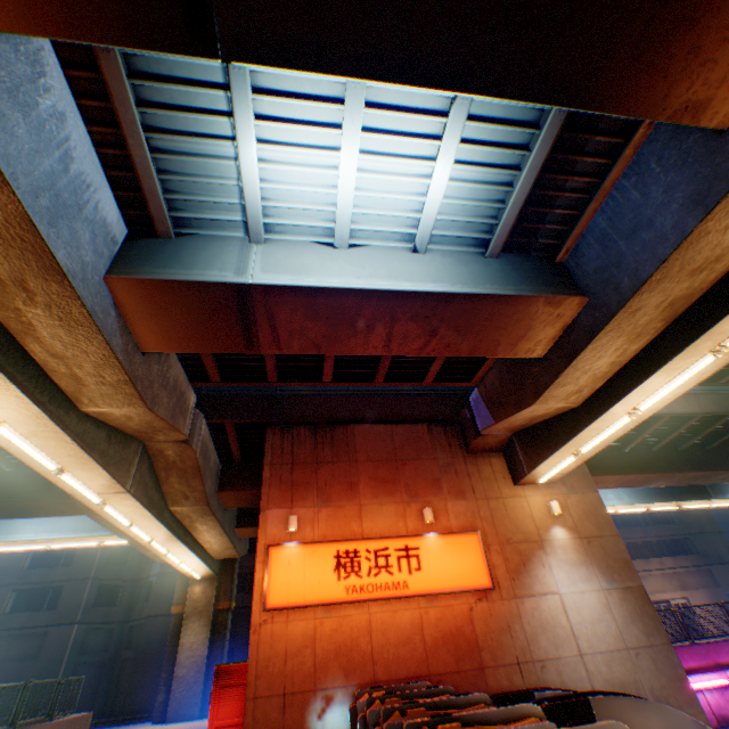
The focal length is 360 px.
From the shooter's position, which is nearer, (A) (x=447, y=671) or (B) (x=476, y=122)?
(B) (x=476, y=122)

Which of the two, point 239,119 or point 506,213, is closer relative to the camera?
point 239,119

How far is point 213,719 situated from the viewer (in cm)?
875

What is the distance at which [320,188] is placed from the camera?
7137mm

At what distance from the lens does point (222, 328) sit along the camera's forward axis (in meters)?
7.77

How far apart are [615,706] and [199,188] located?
11967 millimetres

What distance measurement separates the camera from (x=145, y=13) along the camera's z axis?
394cm

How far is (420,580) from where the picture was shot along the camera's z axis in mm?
10852

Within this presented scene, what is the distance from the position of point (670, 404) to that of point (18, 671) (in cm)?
4467

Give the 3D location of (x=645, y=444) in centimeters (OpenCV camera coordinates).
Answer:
(1507, 431, 1956)

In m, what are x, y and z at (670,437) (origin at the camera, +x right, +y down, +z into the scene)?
(15.58, 3.74, 18.56)

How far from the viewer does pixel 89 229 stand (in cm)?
599

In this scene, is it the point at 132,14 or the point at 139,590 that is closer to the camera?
the point at 132,14

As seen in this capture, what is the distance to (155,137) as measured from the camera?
6.15 meters

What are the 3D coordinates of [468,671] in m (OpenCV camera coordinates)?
(2.81, 8.28, 9.83)

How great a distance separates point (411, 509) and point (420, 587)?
2278mm

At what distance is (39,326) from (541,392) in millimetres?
10750

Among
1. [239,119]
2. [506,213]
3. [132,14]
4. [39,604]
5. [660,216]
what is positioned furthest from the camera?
[39,604]

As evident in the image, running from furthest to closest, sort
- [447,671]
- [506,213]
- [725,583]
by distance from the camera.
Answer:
[725,583], [447,671], [506,213]

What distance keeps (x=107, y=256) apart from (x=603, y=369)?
10866mm

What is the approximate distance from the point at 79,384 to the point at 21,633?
113ft

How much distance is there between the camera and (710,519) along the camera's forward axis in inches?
1608

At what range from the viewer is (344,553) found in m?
11.0
